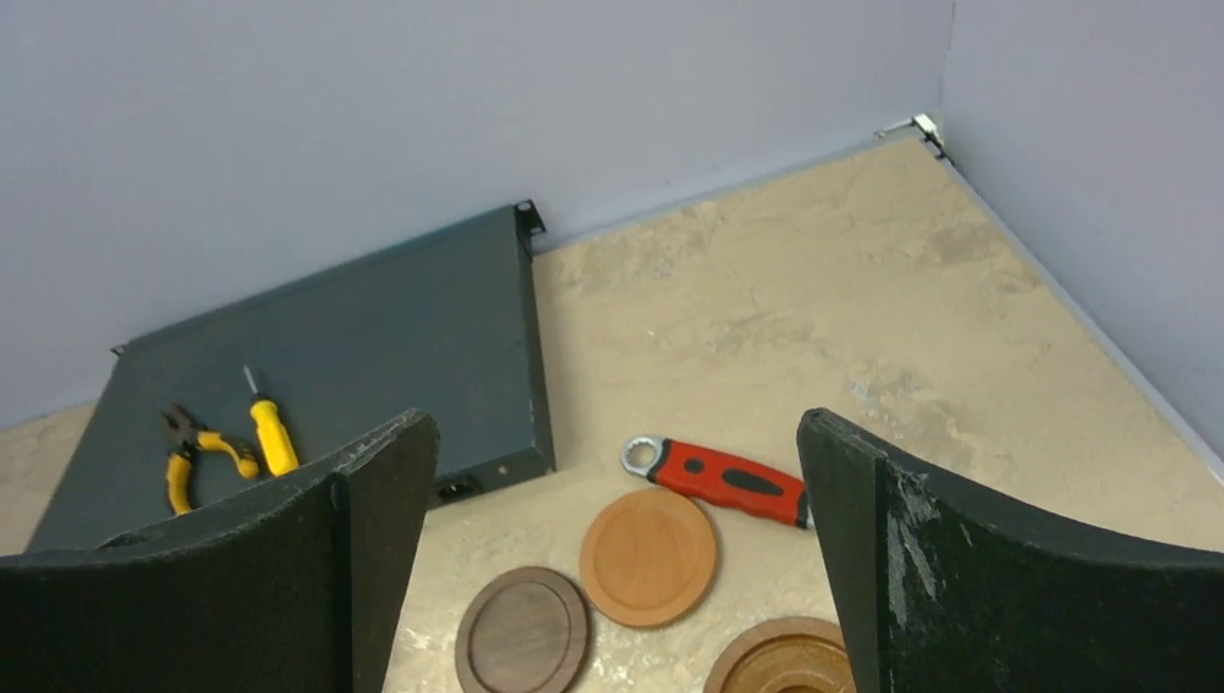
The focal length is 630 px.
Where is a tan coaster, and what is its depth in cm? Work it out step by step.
Pixel: (648, 556)
Edges: (598, 609), (699, 508)
Apparent size = sqrt((699 - 598)**2 + (609 - 508)**2) = 143 px
True size ~ 8.9 cm
Depth = focal length * true size / apparent size = 630 * 8.9 / 143 = 39.2 cm
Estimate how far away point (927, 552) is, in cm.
8.8
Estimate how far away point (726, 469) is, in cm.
41.3
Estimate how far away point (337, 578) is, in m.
0.098
